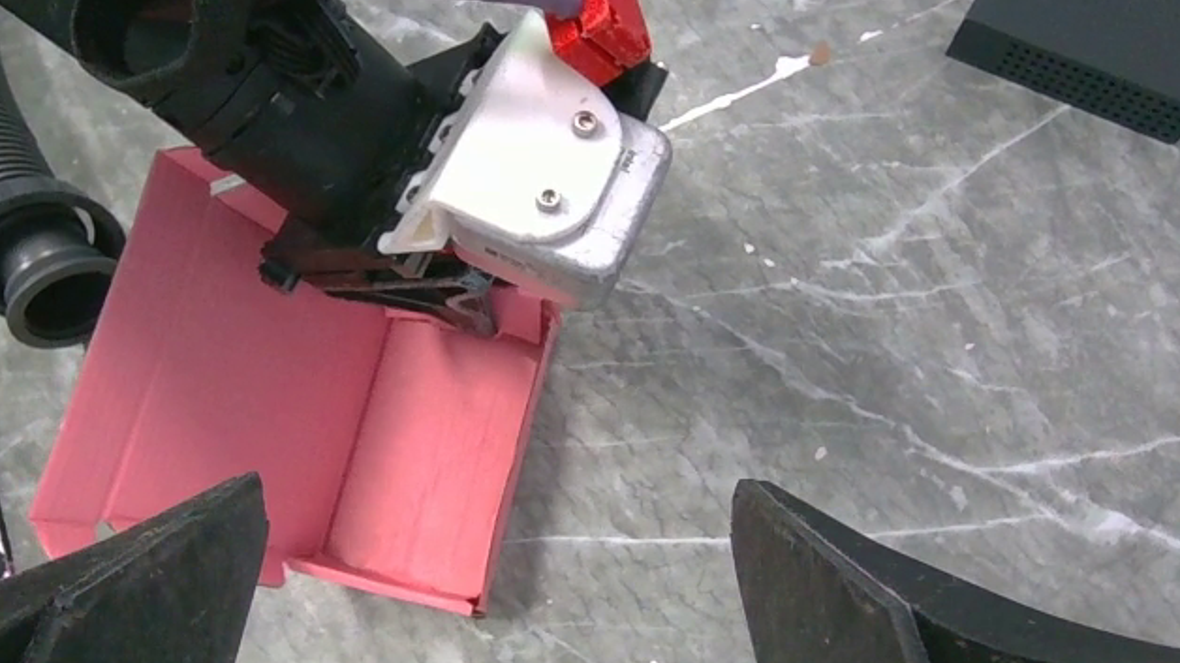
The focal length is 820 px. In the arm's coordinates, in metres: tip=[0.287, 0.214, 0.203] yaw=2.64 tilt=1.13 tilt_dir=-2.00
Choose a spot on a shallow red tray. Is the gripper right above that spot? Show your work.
Shallow red tray: at (318, 391)
Going straight down, the gripper lands at: (584, 562)
Gap right in the picture ≈ -0.105 m
Gap up in the picture ≈ 0.066 m
Picture right, in the arm's axes = (cos(yaw), sin(yaw)) = (cos(2.64), sin(2.64)) = (-0.877, 0.481)
Picture up, in the arm's axes = (-sin(yaw), cos(yaw)) = (-0.481, -0.877)
Move = gap right × picture right + gap up × picture up = -0.105 × (-0.877, 0.481) + 0.066 × (-0.481, -0.877) = (0.060, -0.108) m
Goal = tip + move = (0.287, 0.214) + (0.060, -0.108) = (0.347, 0.106) m
Length of the move = √(0.060² + (-0.108)²) = 0.124 m
Lined up (within 0.02 m)? 0.124 ≥ 0.02, so no
